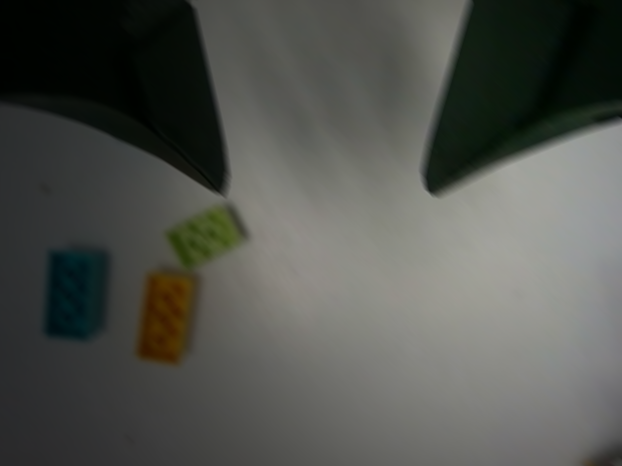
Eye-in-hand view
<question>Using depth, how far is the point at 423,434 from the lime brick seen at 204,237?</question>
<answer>roughly 23.3 centimetres</answer>
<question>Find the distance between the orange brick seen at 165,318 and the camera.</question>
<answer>Its depth is about 27.5 centimetres.</answer>
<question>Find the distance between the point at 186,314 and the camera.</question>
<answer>It's 27.3 centimetres away.</answer>
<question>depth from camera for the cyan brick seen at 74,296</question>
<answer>Around 27.5 centimetres.</answer>
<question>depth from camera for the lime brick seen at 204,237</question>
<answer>It's about 27.2 centimetres away.</answer>
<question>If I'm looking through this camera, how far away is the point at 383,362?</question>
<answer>About 30.0 centimetres.</answer>
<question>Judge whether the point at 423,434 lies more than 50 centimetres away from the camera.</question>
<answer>no</answer>
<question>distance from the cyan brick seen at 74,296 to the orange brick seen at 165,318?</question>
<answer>Best guess: 6.9 centimetres.</answer>
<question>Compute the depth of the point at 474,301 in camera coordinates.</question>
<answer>Around 29.8 centimetres.</answer>
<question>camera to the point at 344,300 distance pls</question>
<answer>Its depth is about 29.6 centimetres.</answer>
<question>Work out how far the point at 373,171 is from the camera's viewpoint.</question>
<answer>Roughly 29.1 centimetres from the viewpoint.</answer>
